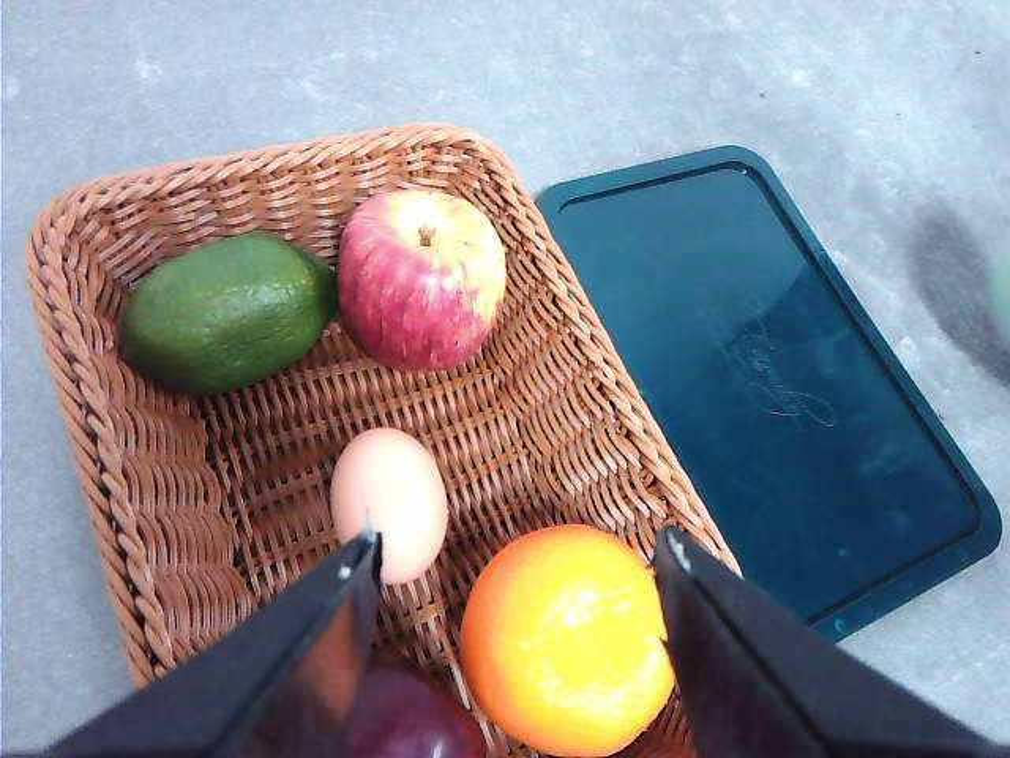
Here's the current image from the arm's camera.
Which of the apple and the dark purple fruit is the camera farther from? the apple
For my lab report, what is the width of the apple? about 68 mm
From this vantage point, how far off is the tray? about 383 mm
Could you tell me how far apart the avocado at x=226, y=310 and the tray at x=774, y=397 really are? about 272 mm
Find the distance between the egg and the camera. about 264 mm
